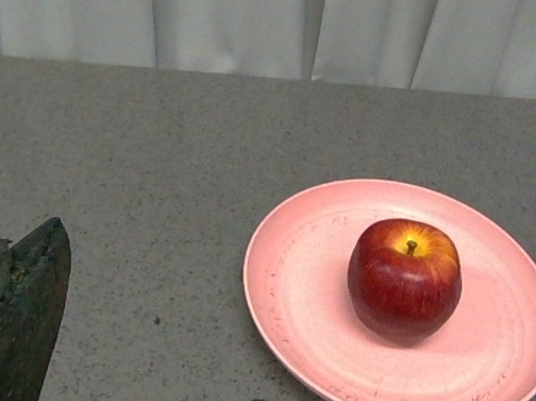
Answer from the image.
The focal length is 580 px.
If the robot picked up the plate @ (486, 362), would it need to carry it left or right to reach the apple @ (404, 268)? Left
Which way, up or down in the image, would the apple @ (404, 268) have to slide to end up at the plate @ (486, 362)? Down
